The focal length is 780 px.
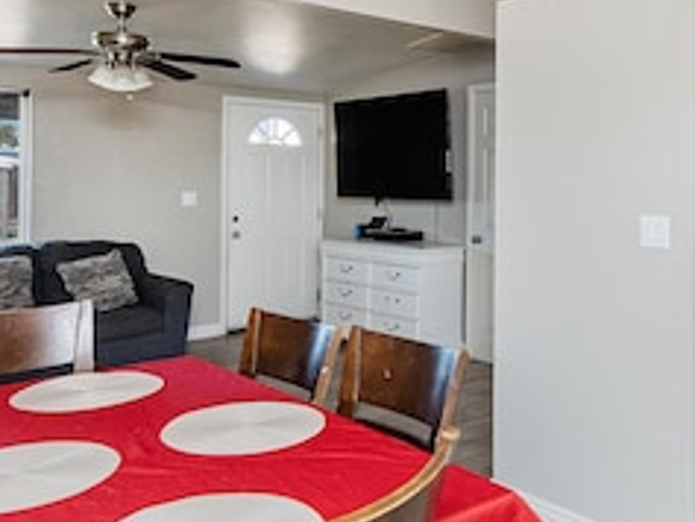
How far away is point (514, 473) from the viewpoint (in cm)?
319

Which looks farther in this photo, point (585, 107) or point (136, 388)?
point (585, 107)

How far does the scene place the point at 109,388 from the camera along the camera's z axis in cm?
231

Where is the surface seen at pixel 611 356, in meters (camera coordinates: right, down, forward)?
(0.96, 0.34, 2.75)

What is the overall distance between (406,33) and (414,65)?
1885mm

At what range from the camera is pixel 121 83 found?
4287mm

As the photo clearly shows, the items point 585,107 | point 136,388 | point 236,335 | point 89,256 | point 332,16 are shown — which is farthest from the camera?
point 236,335

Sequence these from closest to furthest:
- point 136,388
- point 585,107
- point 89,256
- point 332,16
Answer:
point 136,388 < point 585,107 < point 332,16 < point 89,256

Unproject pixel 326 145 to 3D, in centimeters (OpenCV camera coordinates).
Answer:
(-14, -110, 728)

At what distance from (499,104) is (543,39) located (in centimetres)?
35

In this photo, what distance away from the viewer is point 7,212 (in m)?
6.35

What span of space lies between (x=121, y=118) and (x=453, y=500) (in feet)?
18.2

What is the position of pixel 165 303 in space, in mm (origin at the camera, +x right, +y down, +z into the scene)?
(-1088, 233, 5316)

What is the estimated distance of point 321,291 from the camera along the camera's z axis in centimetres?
693

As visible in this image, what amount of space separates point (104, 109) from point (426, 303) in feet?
9.72

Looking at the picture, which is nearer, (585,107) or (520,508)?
(520,508)

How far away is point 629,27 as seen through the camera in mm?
2547

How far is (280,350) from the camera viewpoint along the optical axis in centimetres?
244

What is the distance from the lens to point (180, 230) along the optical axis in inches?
267

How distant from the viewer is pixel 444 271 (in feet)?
18.4

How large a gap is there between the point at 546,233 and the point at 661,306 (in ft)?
1.87

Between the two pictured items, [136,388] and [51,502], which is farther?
[136,388]

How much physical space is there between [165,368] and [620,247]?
60.9 inches
